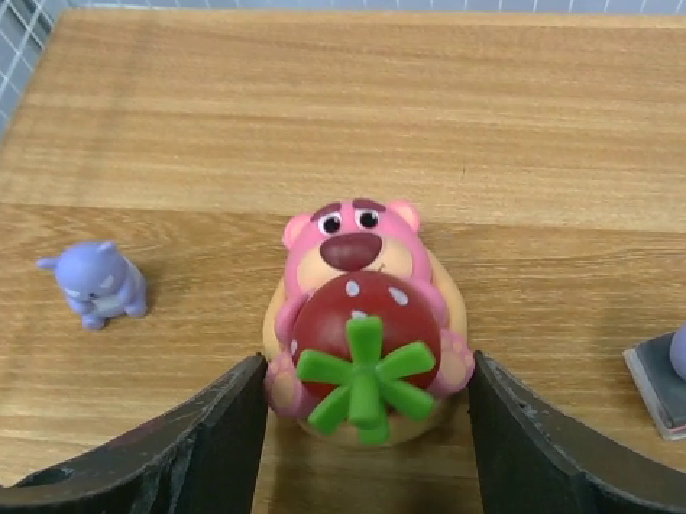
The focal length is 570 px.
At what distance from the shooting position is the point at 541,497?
0.08 metres

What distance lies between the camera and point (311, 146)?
198 millimetres

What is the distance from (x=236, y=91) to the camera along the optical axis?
214 millimetres

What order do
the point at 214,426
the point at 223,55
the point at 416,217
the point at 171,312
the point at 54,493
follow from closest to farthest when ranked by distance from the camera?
the point at 54,493 → the point at 214,426 → the point at 416,217 → the point at 171,312 → the point at 223,55

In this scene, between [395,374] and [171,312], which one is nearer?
[395,374]

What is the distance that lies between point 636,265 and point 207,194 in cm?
13.7

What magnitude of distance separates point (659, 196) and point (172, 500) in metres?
0.16

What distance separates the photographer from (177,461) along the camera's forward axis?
0.269 ft

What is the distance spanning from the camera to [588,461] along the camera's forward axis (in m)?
0.08

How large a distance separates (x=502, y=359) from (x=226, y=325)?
0.265 feet

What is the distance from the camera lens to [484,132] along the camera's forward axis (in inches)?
7.56

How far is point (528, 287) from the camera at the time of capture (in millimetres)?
163

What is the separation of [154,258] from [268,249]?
0.04 m

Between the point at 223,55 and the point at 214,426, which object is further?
the point at 223,55

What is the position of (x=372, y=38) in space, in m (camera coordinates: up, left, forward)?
(0.083, -0.012, 0.220)

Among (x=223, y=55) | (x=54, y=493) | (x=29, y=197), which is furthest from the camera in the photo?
(x=223, y=55)

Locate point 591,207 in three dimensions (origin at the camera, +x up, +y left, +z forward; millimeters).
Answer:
(15, -78, 173)

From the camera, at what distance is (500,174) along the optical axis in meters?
0.18

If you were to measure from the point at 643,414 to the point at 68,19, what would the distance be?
258 millimetres

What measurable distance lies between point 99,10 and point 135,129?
2.75 inches

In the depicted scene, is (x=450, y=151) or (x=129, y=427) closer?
(x=129, y=427)

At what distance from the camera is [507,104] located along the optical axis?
19.6 centimetres

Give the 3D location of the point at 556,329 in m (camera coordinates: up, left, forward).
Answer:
(-0.020, -0.061, 0.156)
